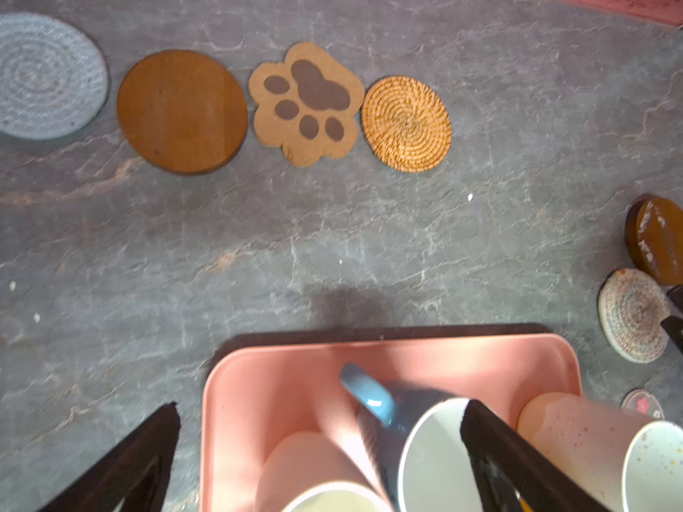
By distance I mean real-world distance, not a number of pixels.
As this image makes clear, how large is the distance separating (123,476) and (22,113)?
30.0cm

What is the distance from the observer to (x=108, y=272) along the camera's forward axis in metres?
0.224

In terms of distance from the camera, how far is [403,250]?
305 mm

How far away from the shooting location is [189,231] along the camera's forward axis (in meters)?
0.247

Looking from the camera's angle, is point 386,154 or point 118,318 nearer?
point 118,318

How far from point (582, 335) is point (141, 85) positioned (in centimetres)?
52.1

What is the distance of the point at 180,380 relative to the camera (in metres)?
0.229

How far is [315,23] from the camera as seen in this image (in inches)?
12.33

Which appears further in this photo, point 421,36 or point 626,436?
point 421,36

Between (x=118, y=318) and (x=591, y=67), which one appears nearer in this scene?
(x=118, y=318)

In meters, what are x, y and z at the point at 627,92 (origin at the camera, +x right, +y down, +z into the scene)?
(0.409, -0.219, 0.444)

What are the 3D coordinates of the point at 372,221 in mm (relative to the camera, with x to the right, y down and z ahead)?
(30, -33, 299)

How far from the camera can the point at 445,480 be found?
0.709 ft

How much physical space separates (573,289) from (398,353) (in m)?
0.240

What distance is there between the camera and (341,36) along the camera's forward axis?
0.320 m

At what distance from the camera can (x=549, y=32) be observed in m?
0.416

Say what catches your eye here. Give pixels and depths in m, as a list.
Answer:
- grey woven coaster [29,75]: 0.219 m

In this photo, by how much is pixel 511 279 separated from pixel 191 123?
0.363 metres
